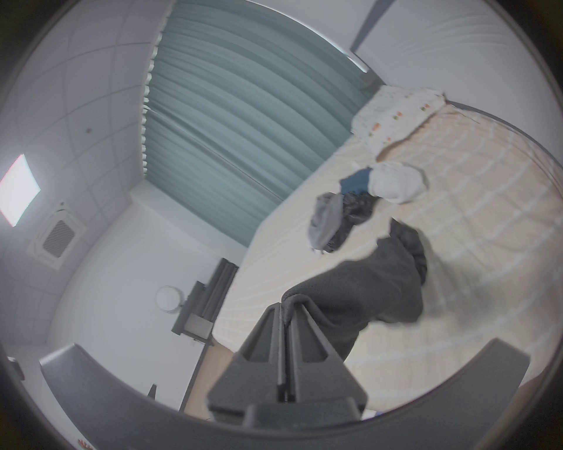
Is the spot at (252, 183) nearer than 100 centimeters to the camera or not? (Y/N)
N
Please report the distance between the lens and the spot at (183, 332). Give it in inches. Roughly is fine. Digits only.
76
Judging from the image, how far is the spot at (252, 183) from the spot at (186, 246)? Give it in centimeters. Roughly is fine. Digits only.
205
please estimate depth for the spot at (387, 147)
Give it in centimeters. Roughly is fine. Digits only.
51
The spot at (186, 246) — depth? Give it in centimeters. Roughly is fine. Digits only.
288
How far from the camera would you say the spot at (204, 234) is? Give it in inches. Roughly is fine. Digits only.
114
